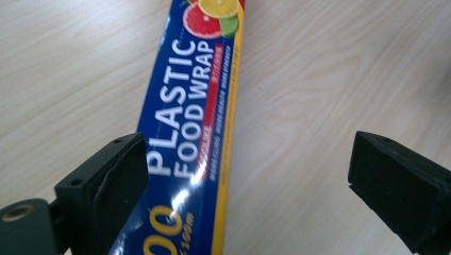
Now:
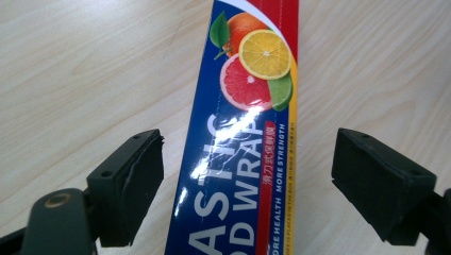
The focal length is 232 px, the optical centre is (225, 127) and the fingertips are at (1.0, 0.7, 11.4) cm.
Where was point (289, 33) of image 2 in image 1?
out of view
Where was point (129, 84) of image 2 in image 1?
[120, 44]
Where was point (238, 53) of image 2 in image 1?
[198, 2]
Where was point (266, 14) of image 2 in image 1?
out of view
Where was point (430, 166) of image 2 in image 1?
[372, 104]
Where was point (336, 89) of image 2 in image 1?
[292, 47]
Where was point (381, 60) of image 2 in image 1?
[332, 24]
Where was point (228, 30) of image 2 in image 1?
out of view
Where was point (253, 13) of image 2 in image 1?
out of view
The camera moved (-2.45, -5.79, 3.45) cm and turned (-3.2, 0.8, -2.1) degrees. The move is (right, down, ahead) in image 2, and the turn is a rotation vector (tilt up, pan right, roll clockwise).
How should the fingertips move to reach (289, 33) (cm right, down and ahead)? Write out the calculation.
Match in image 1: out of view, so can't triangulate
Depth by eye ≈ 12.8 cm
Right of the camera = (x - centre x) · depth / focal length = (289 - 225) · 12.8 / 232 = 3.5 cm
Down from the camera = (y - centre y) · depth / focal length = (33 - 127) · 12.8 / 232 = -5.2 cm
Offset = (right, down, depth) - fingertips = (3.5, -5.2, 12.8) - (1.0, 0.7, 11.4) = (2.5, -5.9, 1.4) cm
Between the fingers? no
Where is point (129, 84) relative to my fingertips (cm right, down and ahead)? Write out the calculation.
Match in image 1: (120, 44)
Lens distortion: small
Without the rotation = (120, 44) rotated by (3.2, -0.8, 2.1) degrees = (117, 24)
Shift in y = 24 - 84 = -60 px
Pixels from centre = 24 - 127 = -103 px
Depth = (focal length · move down - pixels from centre · move ahead) / shift = (232 · (-5.79) - (-103) · 3.45) / (-60) = (-1343.28 - (-355.35)) / (-60) = -987.93 / (-60) = 16.5 cm
Right of the camera = (x - centre x) · depth / focal length = (129 - 225) · 16.5 / 232 = -6.8 cm
Down from the camera = (y - centre y) · depth / focal length = (84 - 127) · 16.5 / 232 = -3.1 cm
Offset = (right, down, depth) - fingertips = (-6.8, -3.1, 16.5) - (1.0, 0.7, 11.4) = (-7.8, -3.8, 5.1) cm
Between the fingers? no
